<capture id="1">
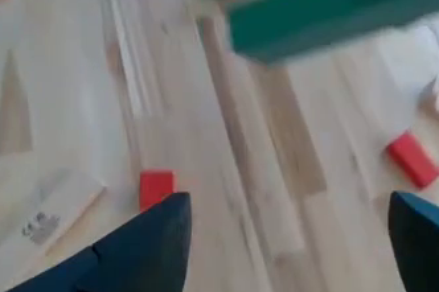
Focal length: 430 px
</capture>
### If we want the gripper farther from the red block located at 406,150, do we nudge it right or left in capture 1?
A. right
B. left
B.

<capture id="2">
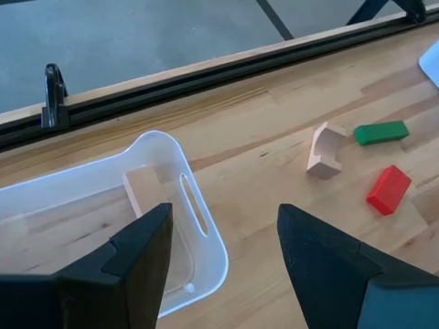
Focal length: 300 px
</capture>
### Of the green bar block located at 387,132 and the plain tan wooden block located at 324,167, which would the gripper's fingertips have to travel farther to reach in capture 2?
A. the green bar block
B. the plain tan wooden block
A.

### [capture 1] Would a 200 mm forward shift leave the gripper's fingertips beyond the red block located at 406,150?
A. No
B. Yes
A.

